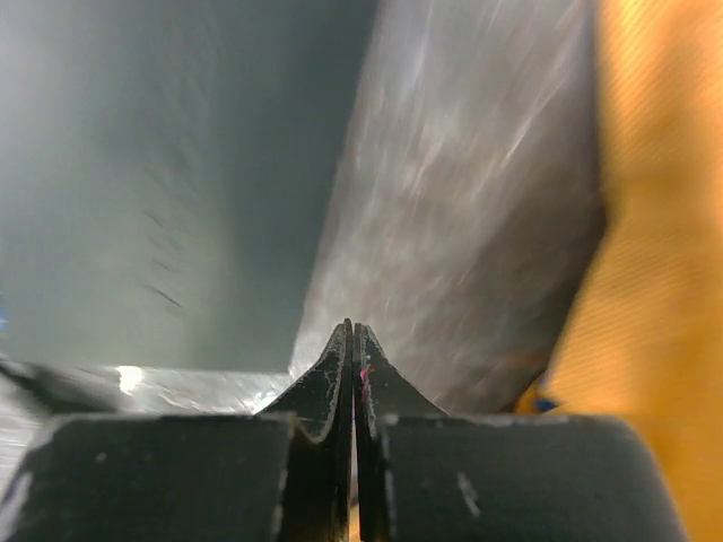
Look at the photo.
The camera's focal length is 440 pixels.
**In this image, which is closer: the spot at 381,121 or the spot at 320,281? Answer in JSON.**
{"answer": "spot at 381,121"}

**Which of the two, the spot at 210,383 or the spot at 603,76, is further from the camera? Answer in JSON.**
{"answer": "spot at 210,383"}

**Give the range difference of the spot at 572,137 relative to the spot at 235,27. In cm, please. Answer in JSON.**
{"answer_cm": 5.2}

